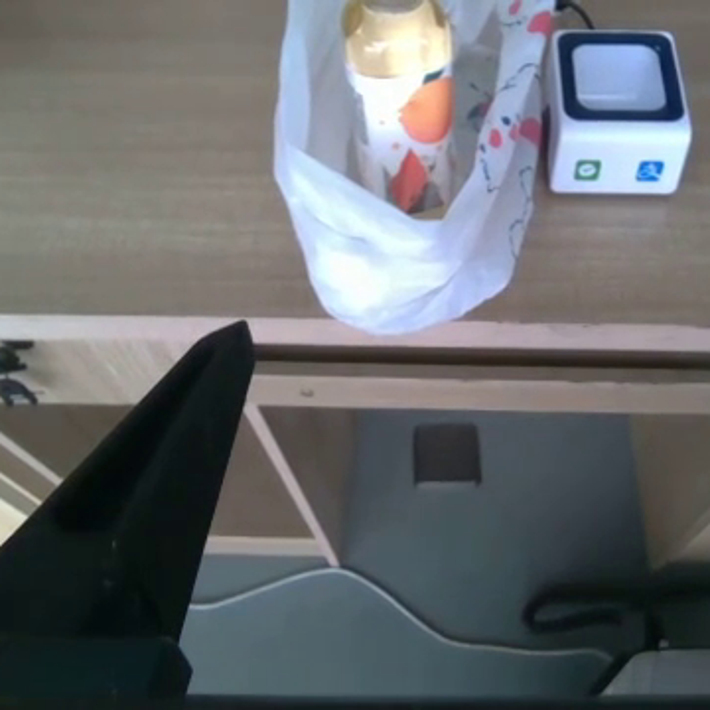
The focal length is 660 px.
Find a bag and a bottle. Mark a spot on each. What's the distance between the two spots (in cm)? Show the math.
Bag: pixel (403, 269), depth: about 34.7 cm
Bottle: pixel (397, 30), depth: about 34.8 cm
Gap across the image: about 12.8 cm
Depth gap = 34.8 - 34.7 = 0.1 cm
Straight-line distance = sqrt(gap across the image^2 + depth gap^2) = sqrt(12.8^2 + 0.1^2) = 12.8 cm
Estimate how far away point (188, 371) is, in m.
0.109
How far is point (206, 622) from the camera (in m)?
1.003
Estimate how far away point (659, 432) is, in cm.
101.8
